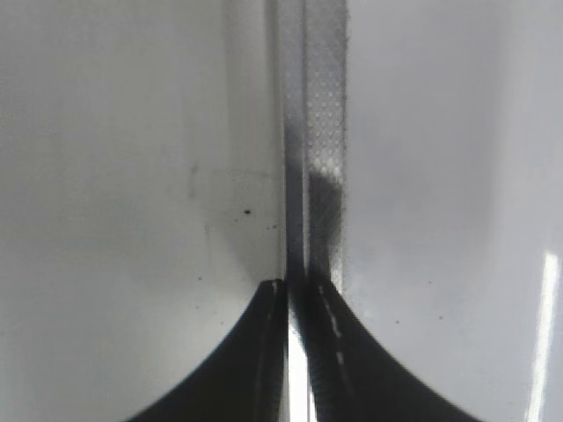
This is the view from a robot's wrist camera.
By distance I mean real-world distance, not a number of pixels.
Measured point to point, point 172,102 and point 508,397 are 13.9 cm apart.
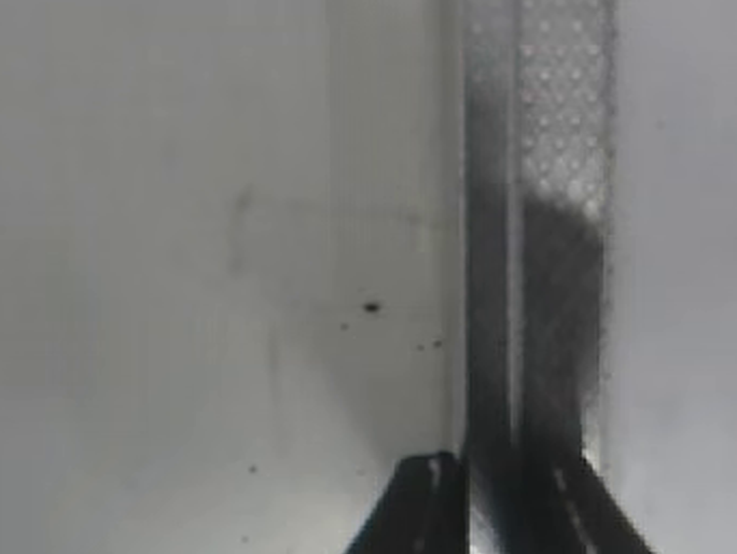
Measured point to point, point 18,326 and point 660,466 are 7.4 cm apart.
